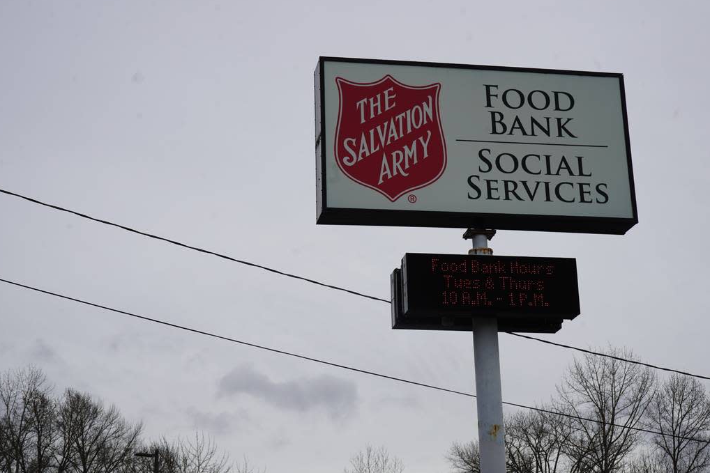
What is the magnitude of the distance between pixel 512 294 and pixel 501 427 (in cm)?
200

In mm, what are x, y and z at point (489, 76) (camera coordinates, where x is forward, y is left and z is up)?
(15877, -2165, 2575)

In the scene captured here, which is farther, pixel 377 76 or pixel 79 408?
pixel 79 408

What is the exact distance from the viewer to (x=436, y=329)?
14537mm

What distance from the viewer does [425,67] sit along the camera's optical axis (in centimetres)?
1577

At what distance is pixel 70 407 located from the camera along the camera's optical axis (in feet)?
182

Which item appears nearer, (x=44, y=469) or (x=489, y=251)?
(x=489, y=251)

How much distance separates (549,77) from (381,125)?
298cm

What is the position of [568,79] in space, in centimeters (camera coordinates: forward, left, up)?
(1613, -350, 258)

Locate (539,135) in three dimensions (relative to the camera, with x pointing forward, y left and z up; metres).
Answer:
(15.48, -2.90, 1.59)

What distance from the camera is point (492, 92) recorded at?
51.6ft

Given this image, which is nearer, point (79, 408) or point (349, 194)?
point (349, 194)

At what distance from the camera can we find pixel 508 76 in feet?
52.2

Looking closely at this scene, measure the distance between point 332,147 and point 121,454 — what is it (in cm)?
4371

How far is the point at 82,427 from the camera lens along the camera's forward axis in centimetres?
5462

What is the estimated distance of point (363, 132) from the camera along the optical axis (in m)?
15.1

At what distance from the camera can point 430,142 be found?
49.9 ft

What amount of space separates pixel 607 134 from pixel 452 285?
4267 millimetres

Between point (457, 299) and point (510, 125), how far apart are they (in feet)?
11.4

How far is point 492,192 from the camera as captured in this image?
15.0 metres

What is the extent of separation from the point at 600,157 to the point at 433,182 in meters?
2.81
